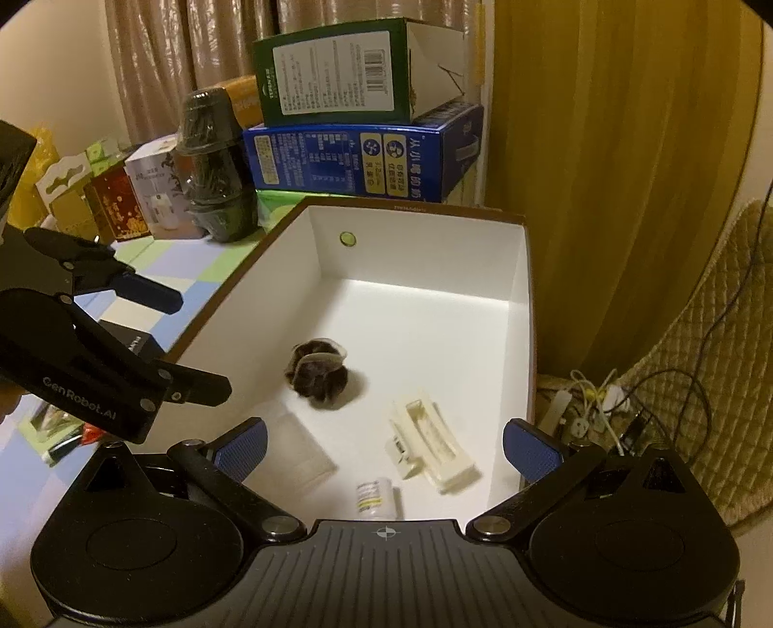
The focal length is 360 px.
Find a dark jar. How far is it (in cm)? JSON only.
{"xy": [213, 164], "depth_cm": 45.9}
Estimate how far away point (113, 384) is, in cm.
11.5
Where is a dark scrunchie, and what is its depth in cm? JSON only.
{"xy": [317, 375], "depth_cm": 30.5}
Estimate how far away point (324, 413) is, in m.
0.327
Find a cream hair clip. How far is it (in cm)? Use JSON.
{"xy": [432, 447], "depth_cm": 27.2}
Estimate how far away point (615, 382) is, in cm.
69.5
